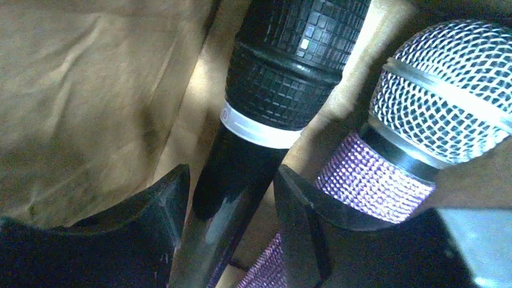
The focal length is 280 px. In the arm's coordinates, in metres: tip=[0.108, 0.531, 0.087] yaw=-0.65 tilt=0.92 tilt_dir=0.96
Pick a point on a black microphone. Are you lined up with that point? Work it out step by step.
Black microphone: at (298, 46)
Where the gripper would land if lowered straight down: (220, 167)
Error right in the picture ≈ 0.032 m
Error up in the picture ≈ 0.046 m
Picture right, in the arm's axes = (cos(yaw), sin(yaw)) = (cos(-0.65), sin(-0.65)) = (0.796, -0.605)
Picture up, in the arm's axes = (-sin(yaw), cos(yaw)) = (0.605, 0.796)
Move = error right × picture right + error up × picture up = 0.032 × (0.796, -0.605) + 0.046 × (0.605, 0.796) = (0.053, 0.017) m
Target = tip + move = (0.108, 0.531) + (0.053, 0.017) = (0.161, 0.548) m
Distance to move = √(0.053² + 0.017²) = 0.056 m
Lined up (within 0.02 m)? 0.056 ≥ 0.02, so no
